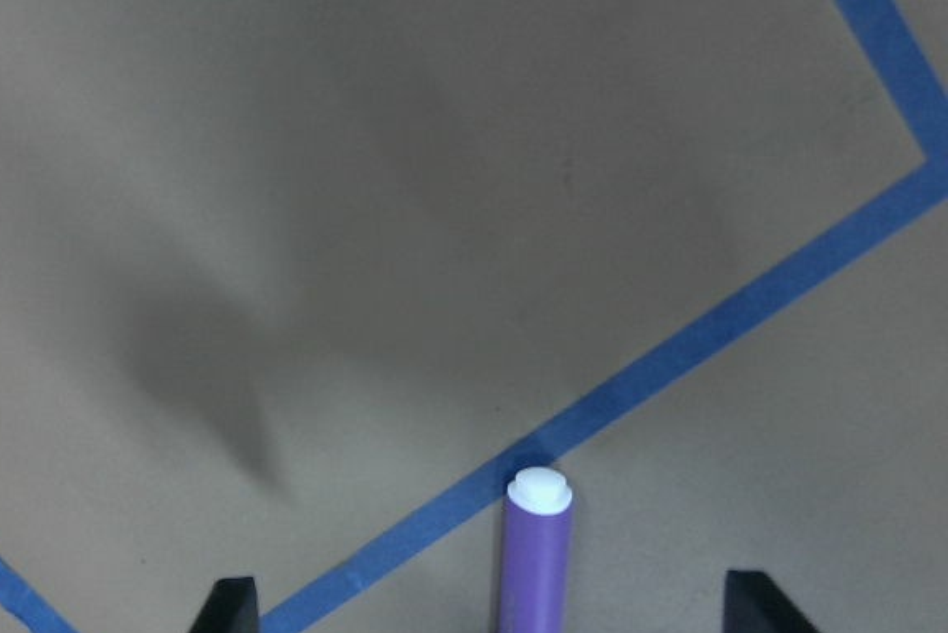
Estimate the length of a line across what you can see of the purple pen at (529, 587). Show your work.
Actual size ≈ 1.5 cm
Edge pixels: (501, 586), (564, 590)
Apparent size = √((564 − 501)² + (590 − 586)²) = 63 px
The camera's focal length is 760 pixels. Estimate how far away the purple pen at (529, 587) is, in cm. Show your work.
Depth = focal length × actual size / apparent size = 760 × 1.5 / 63 = 18.1 cm
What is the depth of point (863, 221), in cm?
17.0
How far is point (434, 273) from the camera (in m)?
0.17
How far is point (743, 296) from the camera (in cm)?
17.5
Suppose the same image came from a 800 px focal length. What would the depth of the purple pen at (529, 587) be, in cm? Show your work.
Depth = focal length × actual size / apparent size = 800 × 1.5 / 63 = 19.0 cm
